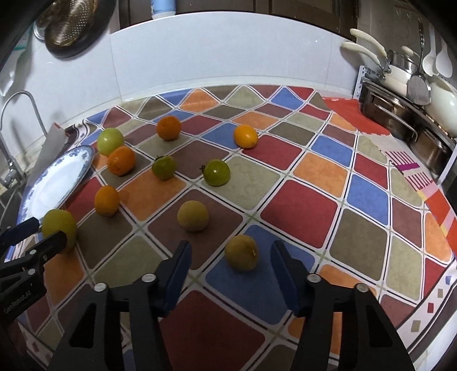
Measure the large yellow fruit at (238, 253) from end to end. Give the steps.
True span ~ 2.5 cm
Opposite edges: (224, 253), (258, 253)
Span in the image = 258 - 224 = 34 px
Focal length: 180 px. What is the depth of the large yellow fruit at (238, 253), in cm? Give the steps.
Depth = focal length * true span / span in the image = 180 * 2.5 / 34 = 13.2 cm
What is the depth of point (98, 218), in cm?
16.2
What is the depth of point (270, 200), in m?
0.179
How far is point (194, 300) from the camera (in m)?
0.115
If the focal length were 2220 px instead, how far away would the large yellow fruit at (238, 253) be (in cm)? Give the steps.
Depth = focal length * true span / span in the image = 2220 * 2.5 / 34 = 163.2 cm
